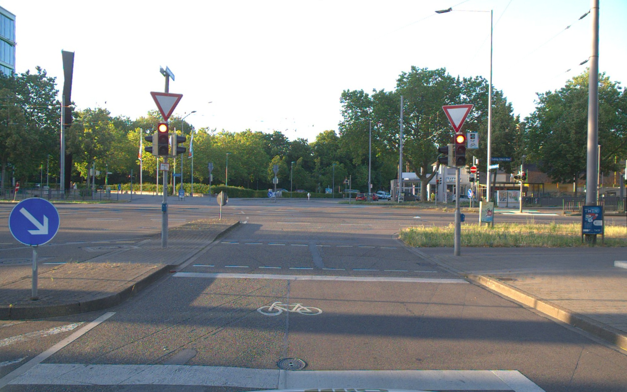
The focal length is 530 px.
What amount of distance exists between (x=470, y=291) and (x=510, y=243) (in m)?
8.58

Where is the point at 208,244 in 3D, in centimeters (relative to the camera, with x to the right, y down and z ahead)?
(-313, 141, 1505)

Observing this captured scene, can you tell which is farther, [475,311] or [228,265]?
[228,265]

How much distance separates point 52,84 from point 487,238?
228 ft

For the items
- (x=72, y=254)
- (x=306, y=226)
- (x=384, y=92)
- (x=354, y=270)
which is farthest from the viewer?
(x=384, y=92)

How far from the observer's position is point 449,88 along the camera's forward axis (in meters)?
68.1

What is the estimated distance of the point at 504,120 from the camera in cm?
5902

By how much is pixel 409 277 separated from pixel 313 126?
1106 inches

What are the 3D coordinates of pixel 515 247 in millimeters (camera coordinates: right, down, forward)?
(6061, 1590, 16237)

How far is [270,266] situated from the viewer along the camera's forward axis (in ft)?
37.6

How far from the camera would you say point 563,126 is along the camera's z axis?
205 feet

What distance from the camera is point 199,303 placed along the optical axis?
24.2 feet

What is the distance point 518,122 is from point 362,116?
20.6m

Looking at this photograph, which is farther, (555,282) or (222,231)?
(222,231)

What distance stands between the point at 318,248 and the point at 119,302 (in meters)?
8.23

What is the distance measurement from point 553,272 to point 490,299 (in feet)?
9.24

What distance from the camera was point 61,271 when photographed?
9109 mm

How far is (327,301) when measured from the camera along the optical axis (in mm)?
7811

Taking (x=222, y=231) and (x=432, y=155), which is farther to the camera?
(x=432, y=155)

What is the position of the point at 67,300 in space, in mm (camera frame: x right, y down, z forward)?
(-3226, 1317, 6777)

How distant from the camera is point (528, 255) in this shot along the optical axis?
45.2ft

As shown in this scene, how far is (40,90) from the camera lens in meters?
71.6

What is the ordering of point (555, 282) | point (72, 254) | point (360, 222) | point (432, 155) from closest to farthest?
point (555, 282)
point (72, 254)
point (360, 222)
point (432, 155)
